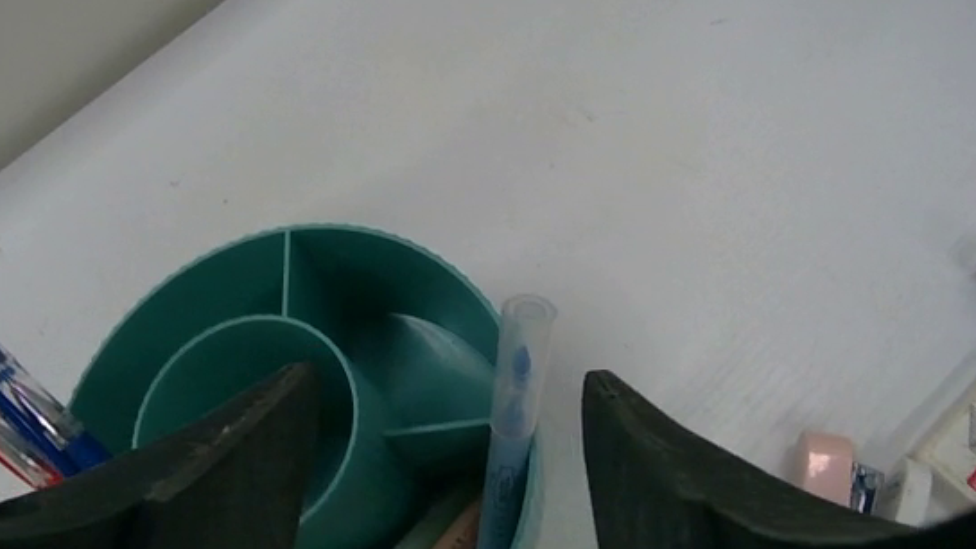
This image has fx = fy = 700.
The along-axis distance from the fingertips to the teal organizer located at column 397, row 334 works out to 0.077 metres.
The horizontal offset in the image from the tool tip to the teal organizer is 0.023 metres left.
